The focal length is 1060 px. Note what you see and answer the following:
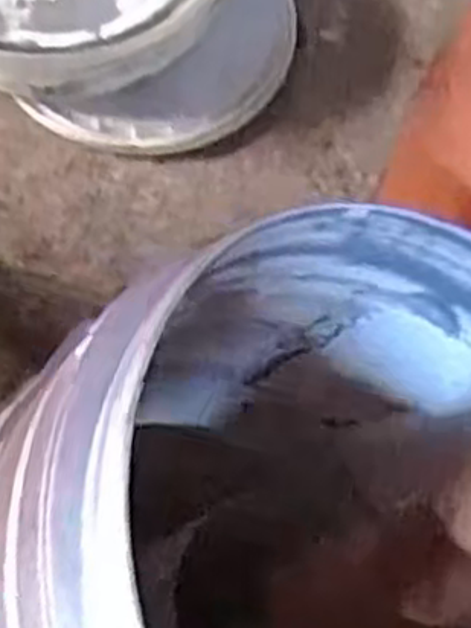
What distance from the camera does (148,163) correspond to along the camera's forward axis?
100.3cm

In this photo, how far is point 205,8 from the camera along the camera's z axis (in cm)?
96.7

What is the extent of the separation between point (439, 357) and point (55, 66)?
56.9 centimetres

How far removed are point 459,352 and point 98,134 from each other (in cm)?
59.0

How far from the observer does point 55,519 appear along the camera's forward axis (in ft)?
1.02

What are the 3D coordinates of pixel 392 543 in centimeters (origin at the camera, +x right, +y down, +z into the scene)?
(6.9, 10.3, 48.2)

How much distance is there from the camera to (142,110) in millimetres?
996

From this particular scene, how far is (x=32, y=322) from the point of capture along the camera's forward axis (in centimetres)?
90.2

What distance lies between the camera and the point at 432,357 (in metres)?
0.50

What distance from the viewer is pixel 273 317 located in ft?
1.58

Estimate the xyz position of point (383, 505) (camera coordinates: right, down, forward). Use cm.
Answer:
(7.8, 10.2, 57.3)

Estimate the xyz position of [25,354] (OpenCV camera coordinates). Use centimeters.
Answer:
(-17.9, 3.4, 88.9)

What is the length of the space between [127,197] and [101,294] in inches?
4.24

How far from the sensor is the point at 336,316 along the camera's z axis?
48.9cm

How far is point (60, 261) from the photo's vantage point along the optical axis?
37.44 inches
